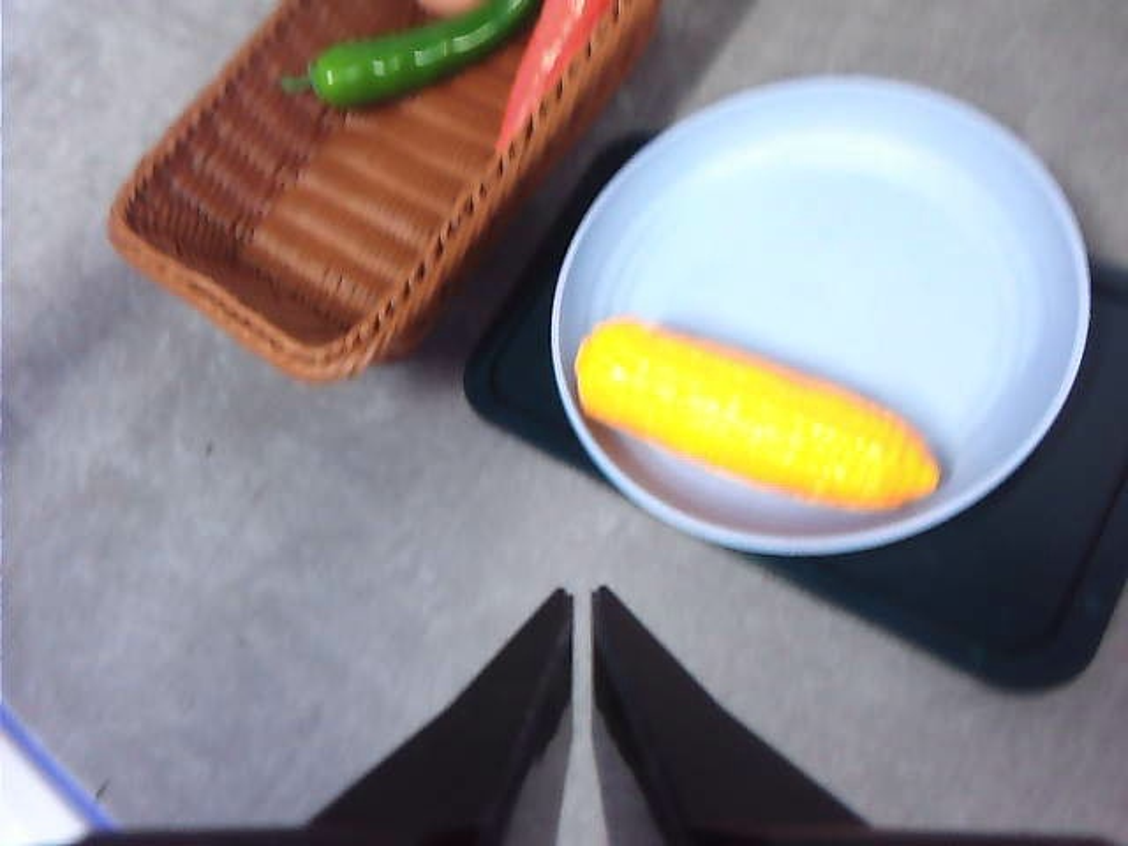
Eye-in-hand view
(1) Not the length, the width: how wide is the corn near (785,430)?
A. 1.0 centimetres
B. 8.9 centimetres
C. 2.1 centimetres
D. 4.3 centimetres
Solution: D
(2) Who is nearer to the camera, the black tray near (1009,591) or the green pepper near (390,66)?
A. the green pepper
B. the black tray
Solution: B
(3) Check whether the plate near (855,230) measures more than 9 centimetres from side to side.
A. Yes
B. No
Solution: A
(4) Estimate the camera's range to the basket near (319,228).
A. 92.6 centimetres
B. 19.3 centimetres
C. 8.8 centimetres
D. 42.2 centimetres
Solution: D
(5) The plate near (855,230) or the corn near (785,430): which one is farther away from the camera?
A. the plate
B. the corn
Solution: A
(6) Please, the length of the corn near (785,430)?
A. 7.7 centimetres
B. 40.8 centimetres
C. 13.5 centimetres
D. 23.4 centimetres
Solution: C
